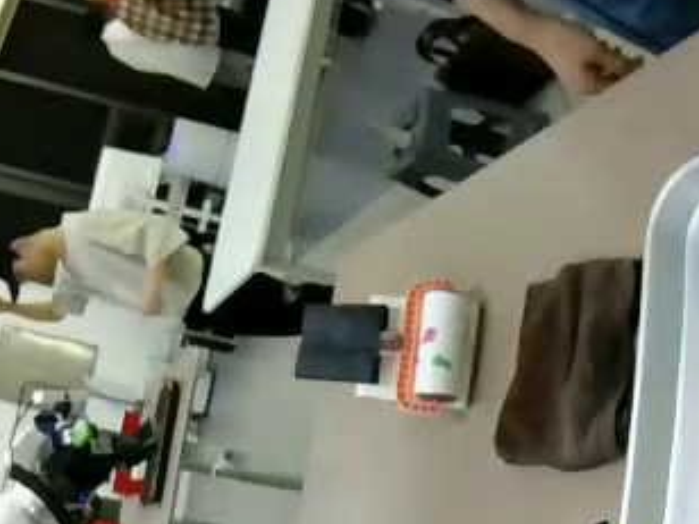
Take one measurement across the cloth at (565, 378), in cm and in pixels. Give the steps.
Real span: about 16.4 cm
Endpoints: (557, 470), (577, 263)
Apparent span = sqrt((577 - 557)^2 + (470 - 263)^2) = 208 px
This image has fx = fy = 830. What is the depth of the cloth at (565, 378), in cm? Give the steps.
Distance from the camera = focal length * real span / apparent span = 830 * 16.4 / 208 = 65.4 cm
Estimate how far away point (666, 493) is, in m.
0.503
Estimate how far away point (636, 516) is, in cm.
50.0
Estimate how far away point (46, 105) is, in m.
5.811
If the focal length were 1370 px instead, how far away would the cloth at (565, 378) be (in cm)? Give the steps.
Distance from the camera = focal length * real span / apparent span = 1370 * 16.4 / 208 = 108.0 cm
